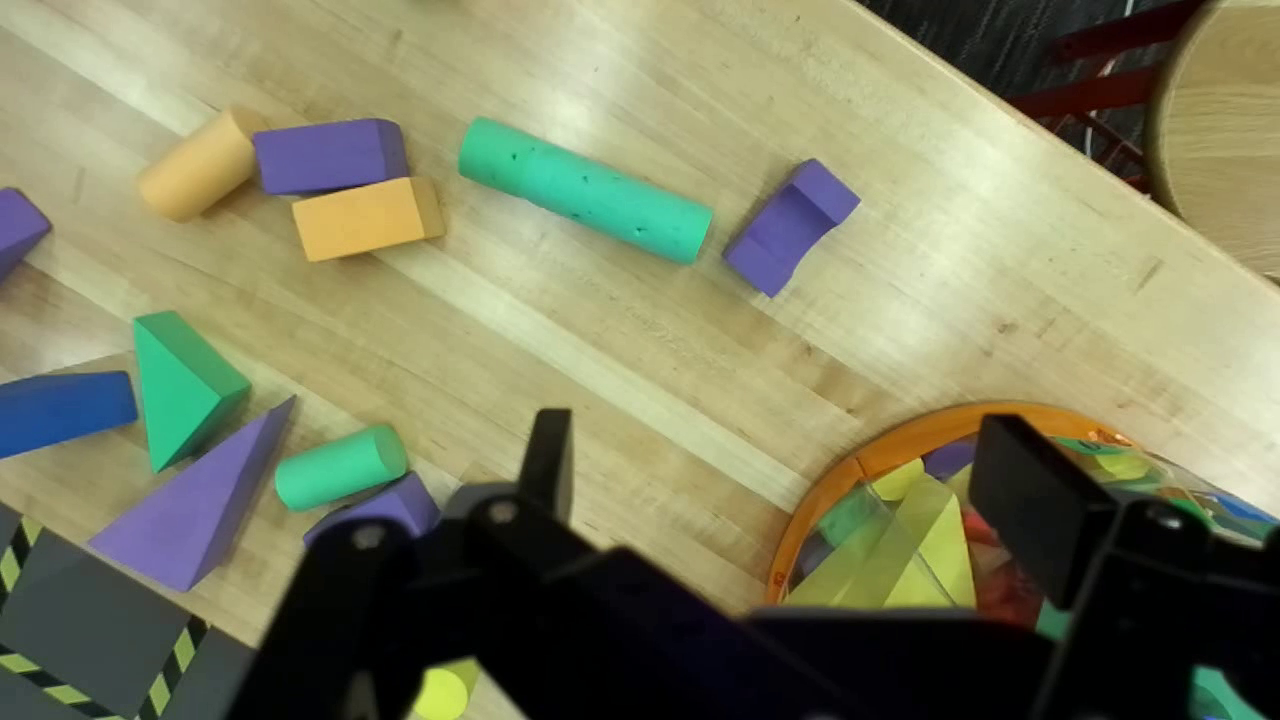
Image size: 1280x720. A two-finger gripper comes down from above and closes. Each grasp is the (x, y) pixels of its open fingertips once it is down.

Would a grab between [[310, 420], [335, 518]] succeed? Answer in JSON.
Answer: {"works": true}

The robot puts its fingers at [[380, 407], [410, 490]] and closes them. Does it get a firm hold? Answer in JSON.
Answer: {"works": false, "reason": "blocked"}

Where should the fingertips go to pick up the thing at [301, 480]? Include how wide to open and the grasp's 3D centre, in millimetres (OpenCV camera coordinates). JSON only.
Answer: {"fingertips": [[321, 424], [352, 506]], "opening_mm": 61, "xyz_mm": [-207, 71, 502]}

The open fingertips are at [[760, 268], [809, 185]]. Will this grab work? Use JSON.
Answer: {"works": false, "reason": "too_narrow"}

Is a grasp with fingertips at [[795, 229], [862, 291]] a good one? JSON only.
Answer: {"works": false, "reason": "finger_hits_object"}

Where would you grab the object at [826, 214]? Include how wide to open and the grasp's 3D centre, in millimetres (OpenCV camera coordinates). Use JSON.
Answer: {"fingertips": [[749, 196], [818, 258]], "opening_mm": 59, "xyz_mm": [91, -85, 461]}

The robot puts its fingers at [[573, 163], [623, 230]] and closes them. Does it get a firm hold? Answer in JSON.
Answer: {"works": false, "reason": "too_narrow"}

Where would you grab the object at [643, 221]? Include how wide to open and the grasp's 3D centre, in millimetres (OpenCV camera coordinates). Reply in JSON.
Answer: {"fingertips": [[570, 236], [604, 147]], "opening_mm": 59, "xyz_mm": [-33, -107, 463]}

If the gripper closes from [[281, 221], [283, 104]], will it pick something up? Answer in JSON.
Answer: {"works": true}

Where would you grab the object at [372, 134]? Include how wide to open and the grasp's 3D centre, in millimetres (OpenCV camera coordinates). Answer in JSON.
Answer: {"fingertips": [[281, 216], [285, 109]], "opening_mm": 66, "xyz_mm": [-227, -127, 467]}

